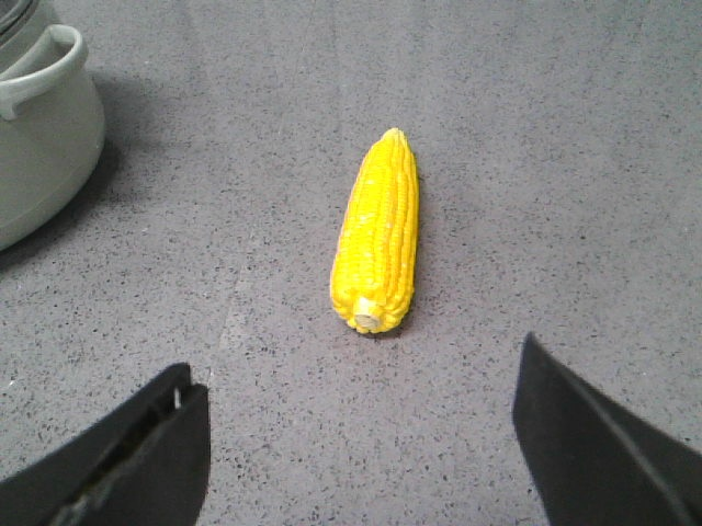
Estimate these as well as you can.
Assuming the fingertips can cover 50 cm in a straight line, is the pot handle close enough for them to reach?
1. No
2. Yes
2
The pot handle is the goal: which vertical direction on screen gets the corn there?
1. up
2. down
1
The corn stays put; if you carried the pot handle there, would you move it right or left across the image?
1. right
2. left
1
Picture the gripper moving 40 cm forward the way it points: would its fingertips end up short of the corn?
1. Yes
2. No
2
